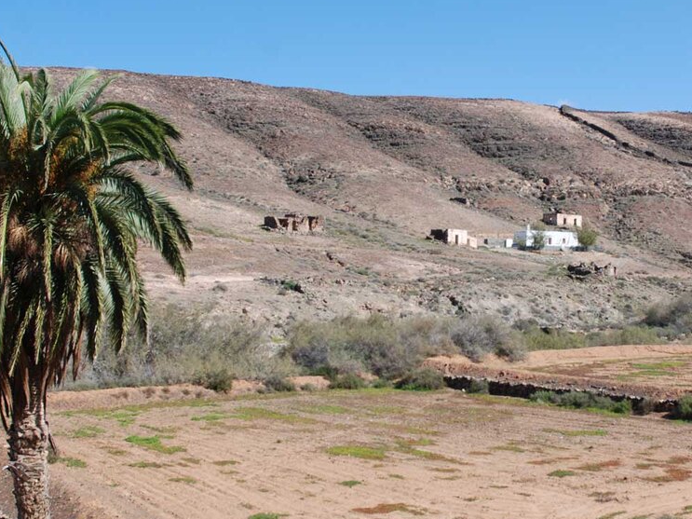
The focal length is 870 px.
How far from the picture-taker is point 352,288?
49.6m

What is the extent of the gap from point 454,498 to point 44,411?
7.85m

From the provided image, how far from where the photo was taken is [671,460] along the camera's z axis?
19551 mm

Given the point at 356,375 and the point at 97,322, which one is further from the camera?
the point at 356,375

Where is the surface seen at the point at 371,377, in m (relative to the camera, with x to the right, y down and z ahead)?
(1.09, 4.95, 36.28)

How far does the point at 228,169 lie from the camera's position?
81.4 meters

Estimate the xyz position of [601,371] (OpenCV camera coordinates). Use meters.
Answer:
(11.49, 5.06, 37.88)

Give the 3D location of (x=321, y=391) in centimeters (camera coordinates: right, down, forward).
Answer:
(-88, 509, 3362)

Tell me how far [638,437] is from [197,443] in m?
11.7

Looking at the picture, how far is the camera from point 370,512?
15.0 meters

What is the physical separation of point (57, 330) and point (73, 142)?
7.03ft

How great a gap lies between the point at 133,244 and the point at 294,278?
38.8 m

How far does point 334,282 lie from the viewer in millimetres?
49687

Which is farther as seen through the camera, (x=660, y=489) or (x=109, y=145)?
(x=660, y=489)

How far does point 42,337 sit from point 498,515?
8.24 metres

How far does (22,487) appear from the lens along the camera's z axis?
11040 mm

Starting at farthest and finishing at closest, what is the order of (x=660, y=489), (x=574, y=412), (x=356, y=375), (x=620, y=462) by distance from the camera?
(x=356, y=375) > (x=574, y=412) > (x=620, y=462) > (x=660, y=489)

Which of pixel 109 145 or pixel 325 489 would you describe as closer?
pixel 109 145

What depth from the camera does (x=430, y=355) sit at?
3889 cm

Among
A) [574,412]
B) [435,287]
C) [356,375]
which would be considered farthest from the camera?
[435,287]

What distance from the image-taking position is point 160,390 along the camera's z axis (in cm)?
3094

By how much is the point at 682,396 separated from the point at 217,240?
34859 mm

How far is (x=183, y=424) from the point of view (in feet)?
83.1
